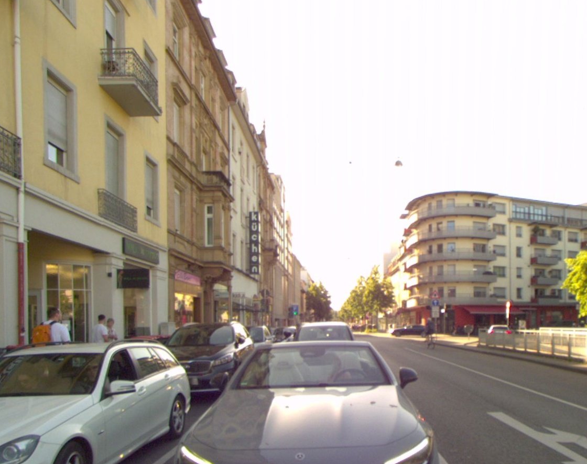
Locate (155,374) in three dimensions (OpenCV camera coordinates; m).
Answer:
(-1.86, 1.94, 6.45)

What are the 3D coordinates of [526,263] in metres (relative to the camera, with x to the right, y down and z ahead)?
(32.04, 4.24, 63.13)

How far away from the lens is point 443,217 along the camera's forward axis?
61.5 metres

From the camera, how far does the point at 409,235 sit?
246ft

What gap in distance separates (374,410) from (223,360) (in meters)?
6.39

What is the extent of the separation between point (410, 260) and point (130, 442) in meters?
63.4

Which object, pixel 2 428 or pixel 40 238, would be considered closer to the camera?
pixel 2 428

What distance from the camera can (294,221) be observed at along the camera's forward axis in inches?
3226

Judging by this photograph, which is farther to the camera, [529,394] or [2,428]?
[529,394]

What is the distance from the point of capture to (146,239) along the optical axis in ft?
58.4

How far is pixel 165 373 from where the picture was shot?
22.5 feet

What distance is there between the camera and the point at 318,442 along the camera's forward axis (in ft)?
9.72

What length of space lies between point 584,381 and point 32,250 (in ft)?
52.2

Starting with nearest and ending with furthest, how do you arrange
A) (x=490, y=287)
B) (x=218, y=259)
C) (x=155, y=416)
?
1. (x=155, y=416)
2. (x=218, y=259)
3. (x=490, y=287)

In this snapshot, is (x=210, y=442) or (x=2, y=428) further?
(x=2, y=428)

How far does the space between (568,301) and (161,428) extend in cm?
7205

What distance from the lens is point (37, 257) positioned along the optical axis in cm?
1418

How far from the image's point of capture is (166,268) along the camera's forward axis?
1958 centimetres

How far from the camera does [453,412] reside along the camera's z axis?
802cm

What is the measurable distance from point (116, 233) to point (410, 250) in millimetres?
61082

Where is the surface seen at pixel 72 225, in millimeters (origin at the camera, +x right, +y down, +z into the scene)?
(-5571, -55, 13022)

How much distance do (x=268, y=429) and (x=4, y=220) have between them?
9.31m

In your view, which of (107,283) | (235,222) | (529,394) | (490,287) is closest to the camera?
(529,394)
